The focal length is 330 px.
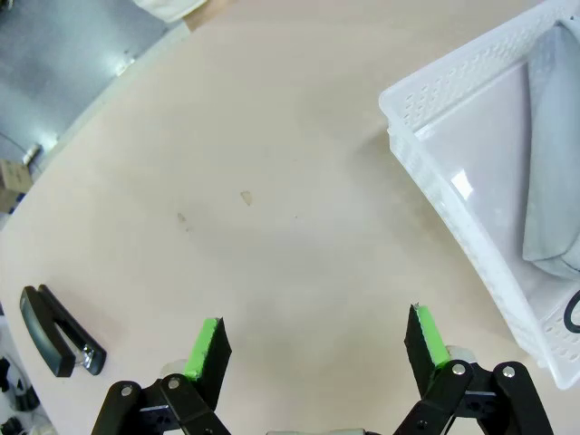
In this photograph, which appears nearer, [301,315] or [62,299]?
[301,315]

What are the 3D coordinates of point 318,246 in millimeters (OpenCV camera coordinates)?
(22, 18, 246)

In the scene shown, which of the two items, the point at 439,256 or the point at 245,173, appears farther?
the point at 245,173

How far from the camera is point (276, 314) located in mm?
246

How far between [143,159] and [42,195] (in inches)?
6.48

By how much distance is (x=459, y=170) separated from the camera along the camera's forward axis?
23.2 cm

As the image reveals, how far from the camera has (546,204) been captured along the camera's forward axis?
0.685 ft

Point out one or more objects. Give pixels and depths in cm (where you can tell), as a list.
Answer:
- basket [434, 173]: 16.6 cm
- black stapler [59, 331]

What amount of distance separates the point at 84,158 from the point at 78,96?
1623 millimetres

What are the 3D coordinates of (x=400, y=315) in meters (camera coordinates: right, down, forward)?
(0.082, 0.069, 0.228)

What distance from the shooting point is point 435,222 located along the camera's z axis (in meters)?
0.231

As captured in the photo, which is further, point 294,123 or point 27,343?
point 27,343

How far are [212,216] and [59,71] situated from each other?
1847mm

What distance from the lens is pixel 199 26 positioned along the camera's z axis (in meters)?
0.309

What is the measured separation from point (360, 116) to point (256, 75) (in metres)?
0.102

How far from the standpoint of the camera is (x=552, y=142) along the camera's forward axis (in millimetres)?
200

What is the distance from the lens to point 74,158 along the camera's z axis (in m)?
0.311

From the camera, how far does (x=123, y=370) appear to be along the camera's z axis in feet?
0.870
